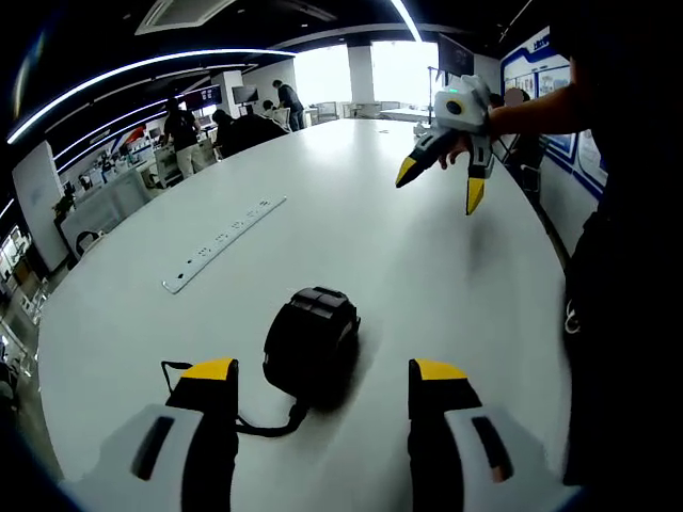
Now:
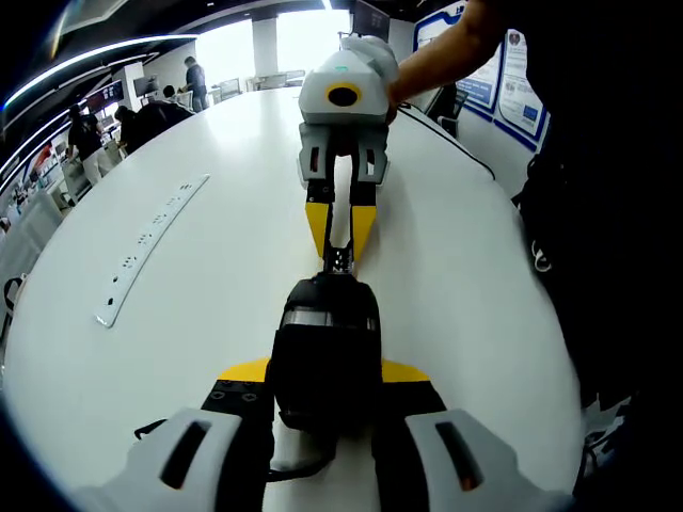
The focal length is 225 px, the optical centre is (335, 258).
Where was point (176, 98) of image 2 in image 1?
[273, 113]
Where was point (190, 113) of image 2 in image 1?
[284, 131]
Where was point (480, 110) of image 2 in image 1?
[561, 159]
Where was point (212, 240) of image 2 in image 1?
[276, 251]
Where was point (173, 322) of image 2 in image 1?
[226, 302]
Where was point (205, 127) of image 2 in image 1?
[295, 148]
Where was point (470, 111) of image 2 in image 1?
[551, 160]
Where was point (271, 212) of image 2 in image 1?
[328, 240]
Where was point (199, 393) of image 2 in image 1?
[224, 354]
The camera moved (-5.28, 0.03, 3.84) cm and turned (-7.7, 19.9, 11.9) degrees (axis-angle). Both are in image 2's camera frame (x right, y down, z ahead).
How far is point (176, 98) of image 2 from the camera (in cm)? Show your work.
In image 1: (273, 113)
Lens distortion: too large to triangulate
Depth ≈ 205.1 cm
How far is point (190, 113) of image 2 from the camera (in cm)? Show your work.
In image 1: (284, 131)
Lens distortion: too large to triangulate
Depth ≈ 99.2 cm
